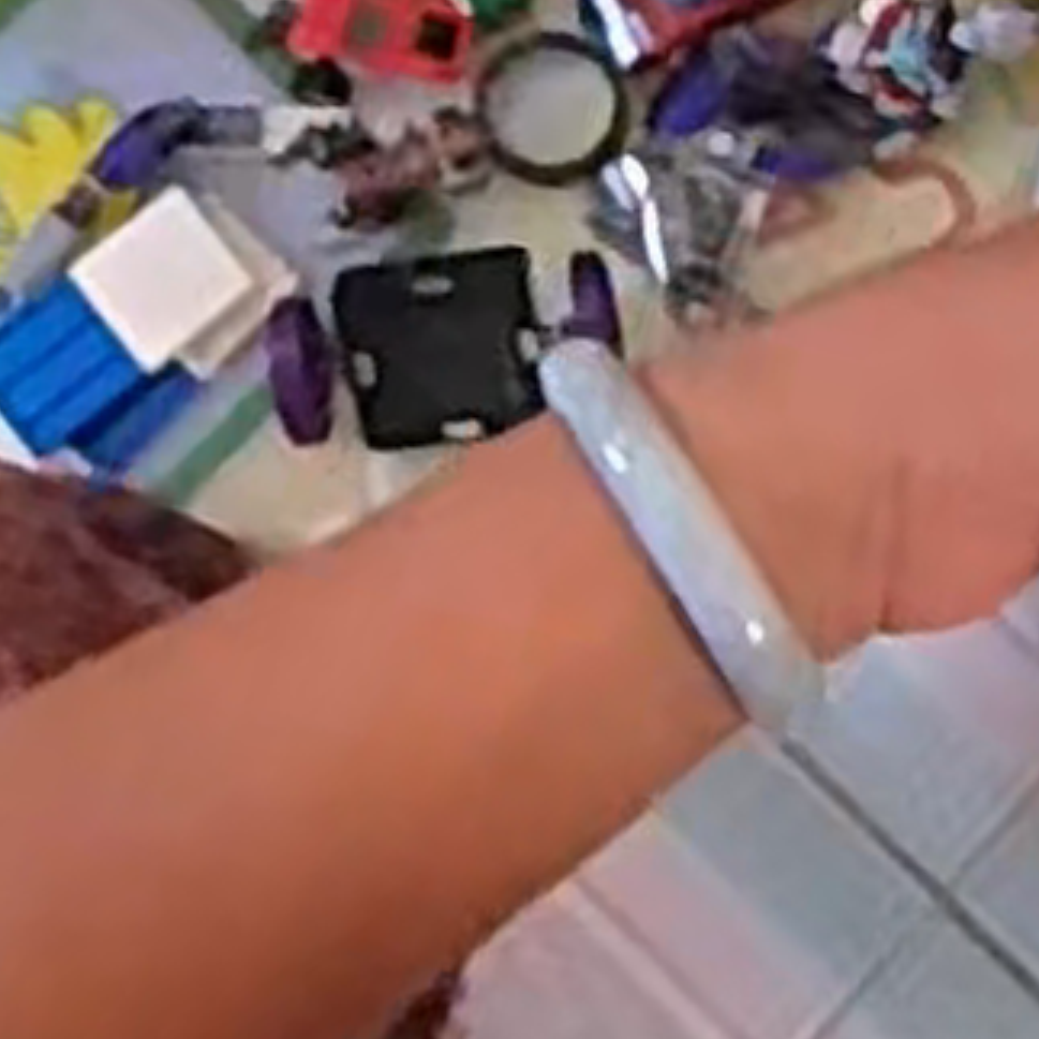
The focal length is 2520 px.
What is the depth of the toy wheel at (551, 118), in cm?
91.6
